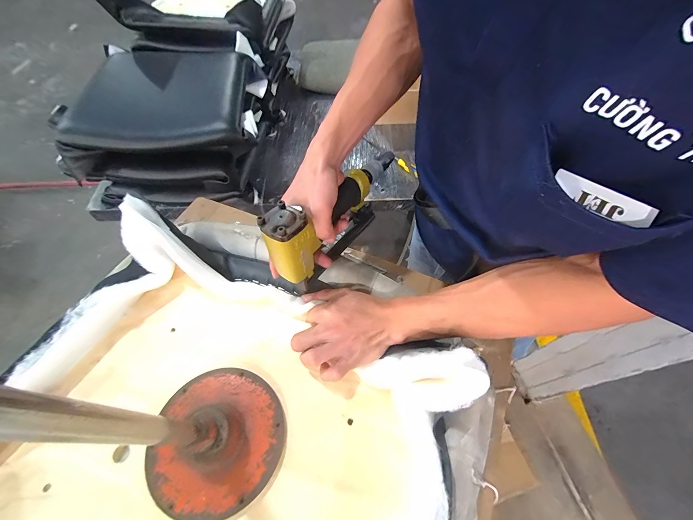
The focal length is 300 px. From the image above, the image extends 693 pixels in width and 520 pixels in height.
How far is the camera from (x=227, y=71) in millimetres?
906

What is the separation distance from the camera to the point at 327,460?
335 mm

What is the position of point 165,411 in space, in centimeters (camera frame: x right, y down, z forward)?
(-21.0, 17.5, 34.2)

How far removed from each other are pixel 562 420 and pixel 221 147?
1483 mm

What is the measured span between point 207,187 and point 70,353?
623 mm

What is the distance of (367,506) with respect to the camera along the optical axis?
30.4cm

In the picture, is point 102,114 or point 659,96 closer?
point 659,96

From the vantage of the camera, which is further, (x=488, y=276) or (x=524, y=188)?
(x=488, y=276)

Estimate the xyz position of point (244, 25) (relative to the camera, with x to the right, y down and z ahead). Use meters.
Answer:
(-0.321, -0.738, 0.931)

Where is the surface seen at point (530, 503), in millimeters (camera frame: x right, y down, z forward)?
(586, 776, 942)

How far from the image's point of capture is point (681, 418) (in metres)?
1.297

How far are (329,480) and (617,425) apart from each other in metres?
1.565

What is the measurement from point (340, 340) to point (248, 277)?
7.23 inches

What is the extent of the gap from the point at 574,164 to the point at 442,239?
26.5cm

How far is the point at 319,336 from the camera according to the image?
1.167 ft

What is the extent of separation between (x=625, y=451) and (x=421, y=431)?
1.504 meters

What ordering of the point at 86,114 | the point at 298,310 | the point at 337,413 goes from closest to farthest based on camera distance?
the point at 337,413, the point at 298,310, the point at 86,114

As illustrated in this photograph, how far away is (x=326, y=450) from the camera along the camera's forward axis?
341 millimetres

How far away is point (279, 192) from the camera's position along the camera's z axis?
40.40 inches

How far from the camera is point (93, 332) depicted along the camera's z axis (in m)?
0.389

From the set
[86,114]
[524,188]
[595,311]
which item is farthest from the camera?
[86,114]

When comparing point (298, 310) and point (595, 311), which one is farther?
point (298, 310)

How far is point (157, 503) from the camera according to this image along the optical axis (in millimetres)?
301
